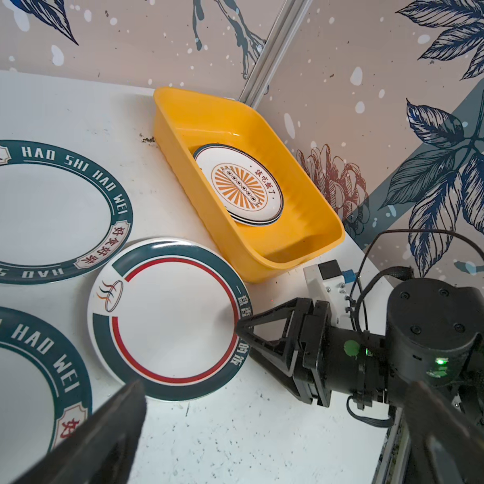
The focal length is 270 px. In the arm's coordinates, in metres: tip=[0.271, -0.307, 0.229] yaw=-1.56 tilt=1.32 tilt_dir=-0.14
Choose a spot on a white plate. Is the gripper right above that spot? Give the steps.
White plate: pixel (169, 296)
Where the gripper would land: (135, 481)
Error right in the picture ≈ -0.016 m, after correcting for the viewing angle (in raw pixels, the point is right of the landing spot)
Error up in the picture ≈ 0.156 m
Picture right, in the arm's axes = (cos(yaw), sin(yaw)) = (cos(-1.56), sin(-1.56)) = (0.011, -1.000)
Picture up, in the arm's axes = (-sin(yaw), cos(yaw)) = (1.000, 0.011)
Move = error right × picture right + error up × picture up = -0.016 × (0.011, -1.000) + 0.156 × (1.000, 0.011) = (0.156, 0.018) m
Goal = tip + move = (0.271, -0.307) + (0.156, 0.018) = (0.427, -0.289) m
Length of the move = √(0.156² + 0.018²) = 0.157 m
Lined up (within 0.02 m)? 0.157 ≥ 0.02, so no
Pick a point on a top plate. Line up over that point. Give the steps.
Top plate: pixel (245, 184)
Where the gripper would land: (135, 481)
Error right in the picture ≈ 0.053 m
Error up in the picture ≈ 0.403 m
Picture right, in the arm's axes = (cos(yaw), sin(yaw)) = (cos(-1.56), sin(-1.56)) = (0.011, -1.000)
Picture up, in the arm's axes = (-sin(yaw), cos(yaw)) = (1.000, 0.011)
Move = error right × picture right + error up × picture up = 0.053 × (0.011, -1.000) + 0.403 × (1.000, 0.011) = (0.404, -0.049) m
Goal = tip + move = (0.271, -0.307) + (0.404, -0.049) = (0.675, -0.356) m
Length of the move = √(0.404² + (-0.049)²) = 0.407 m
Already lined up (within 0.02 m)? 0.407 ≥ 0.02, so no
